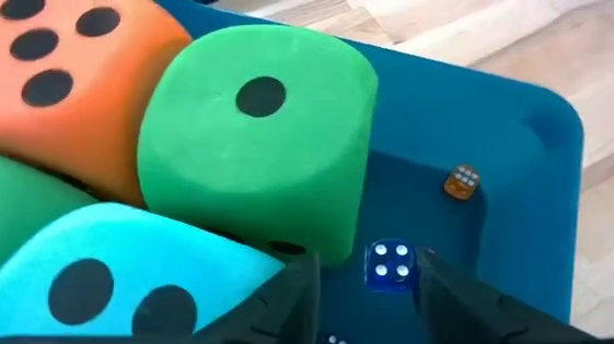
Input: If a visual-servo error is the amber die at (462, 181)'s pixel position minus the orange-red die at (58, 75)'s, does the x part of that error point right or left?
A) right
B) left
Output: A)
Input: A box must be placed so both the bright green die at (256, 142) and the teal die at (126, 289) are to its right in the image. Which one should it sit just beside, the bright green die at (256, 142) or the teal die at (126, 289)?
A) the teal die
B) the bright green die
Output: A)
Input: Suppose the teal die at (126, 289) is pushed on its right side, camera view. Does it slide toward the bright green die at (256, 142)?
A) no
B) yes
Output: A)
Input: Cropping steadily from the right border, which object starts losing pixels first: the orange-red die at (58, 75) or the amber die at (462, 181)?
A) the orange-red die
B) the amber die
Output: B)
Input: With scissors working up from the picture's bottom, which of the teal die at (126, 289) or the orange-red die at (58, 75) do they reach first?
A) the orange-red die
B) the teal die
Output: B)
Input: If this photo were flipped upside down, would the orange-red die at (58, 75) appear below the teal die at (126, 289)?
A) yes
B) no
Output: A)
